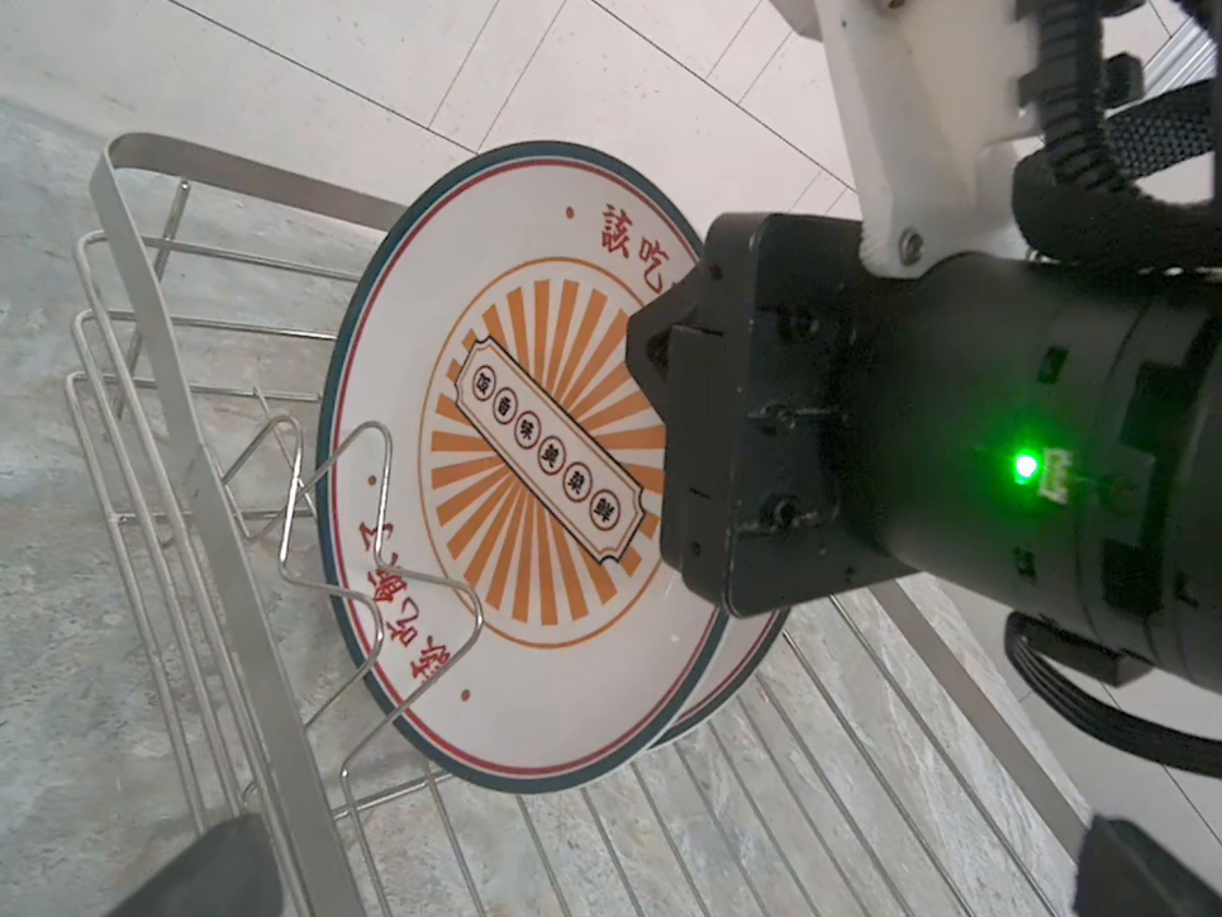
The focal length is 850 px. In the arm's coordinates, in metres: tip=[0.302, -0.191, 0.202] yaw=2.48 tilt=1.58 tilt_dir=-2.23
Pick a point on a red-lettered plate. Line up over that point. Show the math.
Red-lettered plate: pixel (480, 346)
Going straight down, the gripper lands: below the picture
Gap right in the picture ≈ -0.033 m
Gap up in the picture ≈ 0.192 m
Picture right, in the arm's axes = (cos(yaw), sin(yaw)) = (cos(2.48), sin(2.48)) = (-0.789, 0.614)
Picture up, in the arm's axes = (-sin(yaw), cos(yaw)) = (-0.614, -0.789)
Move = gap right × picture right + gap up × picture up = -0.033 × (-0.789, 0.614) + 0.192 × (-0.614, -0.789) = (-0.092, -0.172) m
Target = tip + move = (0.302, -0.191) + (-0.092, -0.172) = (0.210, -0.363) m
Distance to move = √((-0.092)² + (-0.172)²) = 0.195 m
Lined up already (within 0.02 m)? 0.195 ≥ 0.02, so no
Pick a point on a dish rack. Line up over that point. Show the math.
Dish rack: pixel (784, 906)
Going straight down, the gripper lands: below the picture
Gap right in the picture ≈ 0.208 m
Gap up in the picture ≈ 0.182 m
Picture right, in the arm's axes = (cos(yaw), sin(yaw)) = (cos(2.48), sin(2.48)) = (-0.789, 0.614)
Picture up, in the arm's axes = (-sin(yaw), cos(yaw)) = (-0.614, -0.789)
Move = gap right × picture right + gap up × picture up = 0.208 × (-0.789, 0.614) + 0.182 × (-0.614, -0.789) = (-0.276, -0.016) m
Target = tip + move = (0.302, -0.191) + (-0.276, -0.016) = (0.026, -0.207) m
Distance to move = √((-0.276)² + (-0.016)²) = 0.276 m
Lined up already (within 0.02 m)? 0.276 ≥ 0.02, so no
